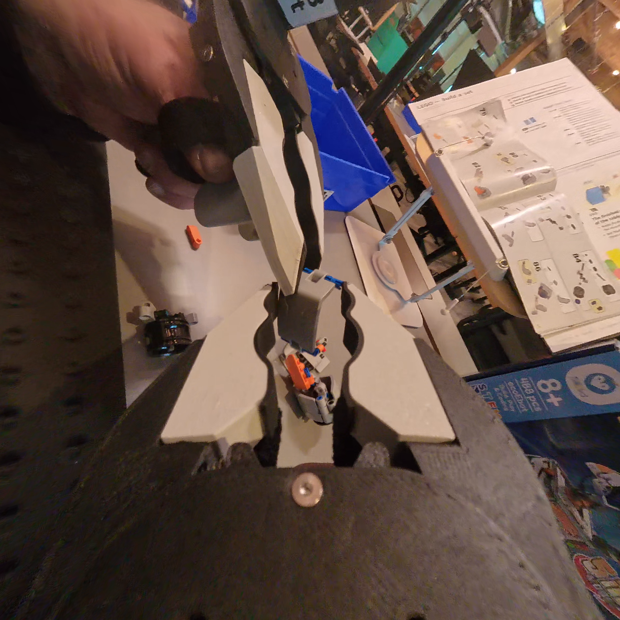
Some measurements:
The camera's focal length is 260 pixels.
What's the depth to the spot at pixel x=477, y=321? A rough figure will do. 138 centimetres
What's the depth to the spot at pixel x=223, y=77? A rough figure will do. 10 centimetres
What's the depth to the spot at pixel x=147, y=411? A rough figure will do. 7 centimetres
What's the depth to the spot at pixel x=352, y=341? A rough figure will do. 11 centimetres
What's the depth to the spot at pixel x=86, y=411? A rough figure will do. 15 centimetres
